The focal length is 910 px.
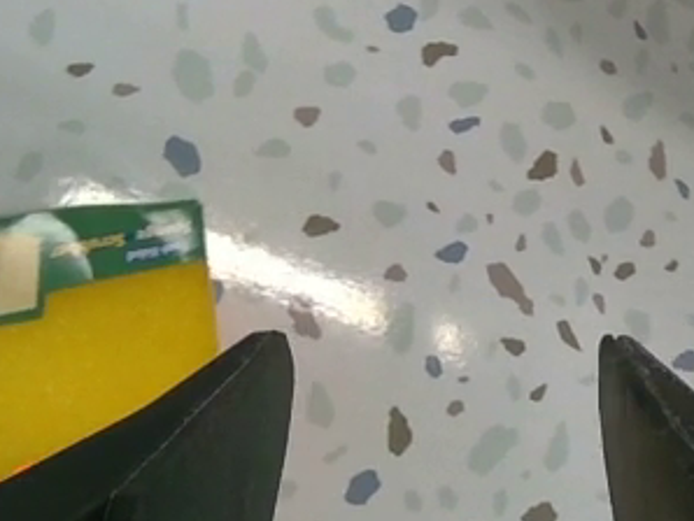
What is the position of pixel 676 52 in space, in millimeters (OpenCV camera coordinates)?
(174, -110, 456)

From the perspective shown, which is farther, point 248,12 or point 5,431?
point 248,12

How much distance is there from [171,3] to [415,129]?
11.0cm

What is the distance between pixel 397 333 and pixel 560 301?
0.09m

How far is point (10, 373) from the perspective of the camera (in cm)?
25.8

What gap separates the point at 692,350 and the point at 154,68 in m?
0.29

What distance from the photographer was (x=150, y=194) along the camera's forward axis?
341 mm

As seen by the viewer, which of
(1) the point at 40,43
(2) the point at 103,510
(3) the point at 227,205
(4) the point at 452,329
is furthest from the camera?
(4) the point at 452,329

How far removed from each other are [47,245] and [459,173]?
0.19 m

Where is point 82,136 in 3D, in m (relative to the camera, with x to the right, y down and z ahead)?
(-0.091, -0.044, 0.333)

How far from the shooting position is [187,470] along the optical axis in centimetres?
10.1

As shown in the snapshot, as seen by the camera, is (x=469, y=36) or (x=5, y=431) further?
(x=469, y=36)

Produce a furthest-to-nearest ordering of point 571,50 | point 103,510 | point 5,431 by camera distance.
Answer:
point 571,50, point 5,431, point 103,510

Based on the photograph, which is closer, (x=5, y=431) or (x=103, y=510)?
(x=103, y=510)

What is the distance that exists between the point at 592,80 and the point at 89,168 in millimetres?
237

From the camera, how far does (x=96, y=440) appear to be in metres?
0.10

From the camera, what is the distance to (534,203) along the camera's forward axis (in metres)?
0.41

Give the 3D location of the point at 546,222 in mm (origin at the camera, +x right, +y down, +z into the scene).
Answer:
(92, -18, 413)

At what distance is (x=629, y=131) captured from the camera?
43.9 centimetres

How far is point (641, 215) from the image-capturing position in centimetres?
43.8

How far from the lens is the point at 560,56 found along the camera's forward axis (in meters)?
0.42

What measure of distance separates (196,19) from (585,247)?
20.2cm

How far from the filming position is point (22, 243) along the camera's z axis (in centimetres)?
25.5
